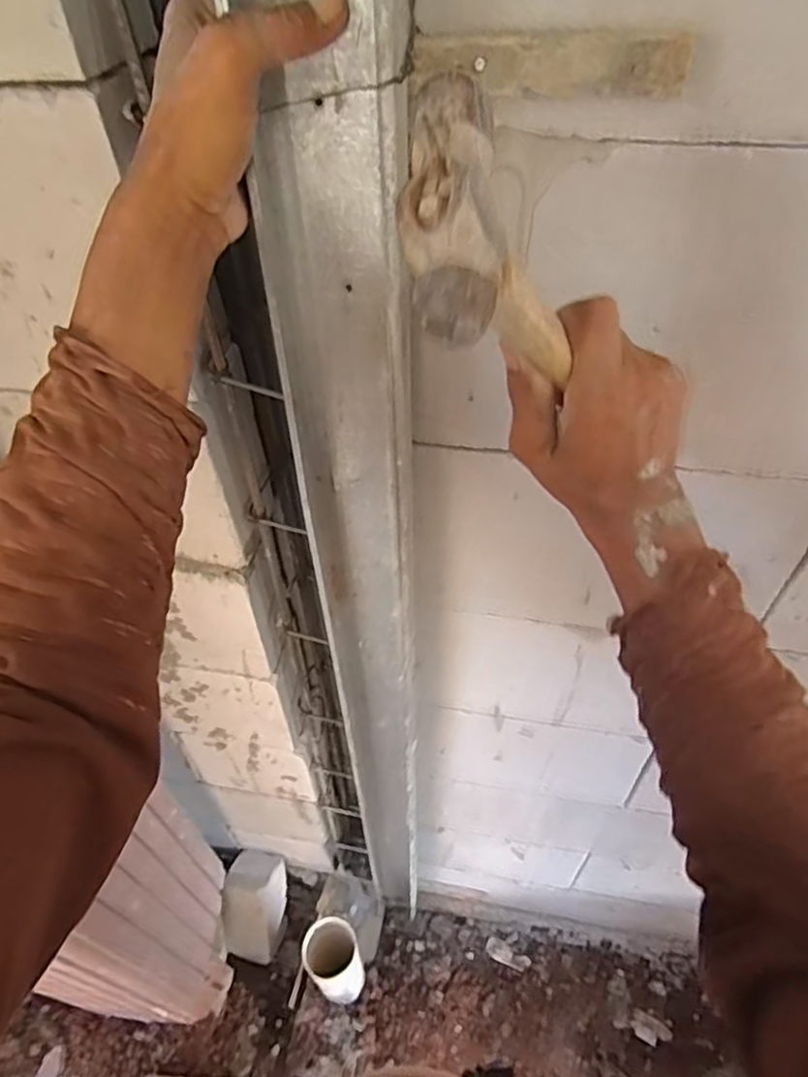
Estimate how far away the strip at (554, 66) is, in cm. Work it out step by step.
Opposite edges: (411, 63), (692, 63)
Real size ≈ 12.6 cm
Size in the image = 692 − 411 = 281 px
Focal length ≈ 640 px
Distance = focal length × real size / size in the image = 640 × 12.6 / 281 = 28.7 cm
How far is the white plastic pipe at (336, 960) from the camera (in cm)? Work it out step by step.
Opposite edges: (320, 918), (343, 1005)
Real size ≈ 16.9 cm
Size in the image = √((343 − 320)² + (1005 − 918)²) = 90 px
Distance = focal length × real size / size in the image = 640 × 16.9 / 90 = 120.2 cm
